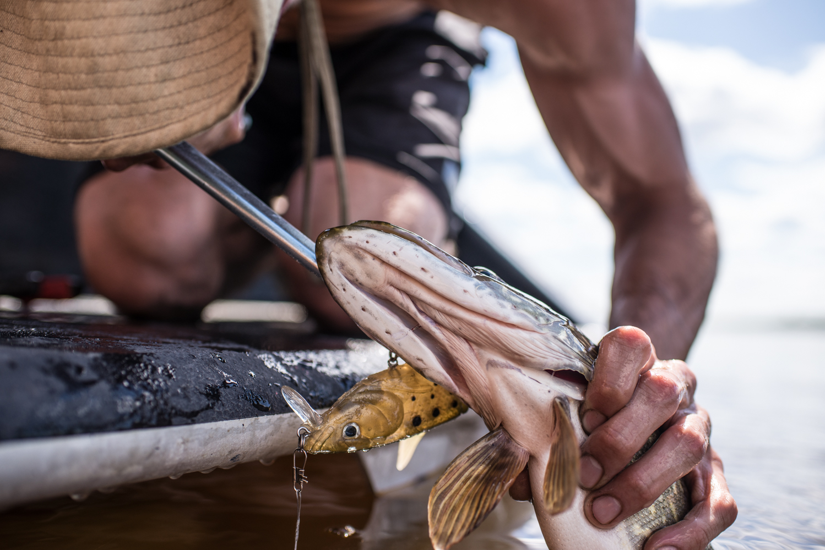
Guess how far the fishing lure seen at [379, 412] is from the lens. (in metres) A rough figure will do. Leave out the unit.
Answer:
0.25
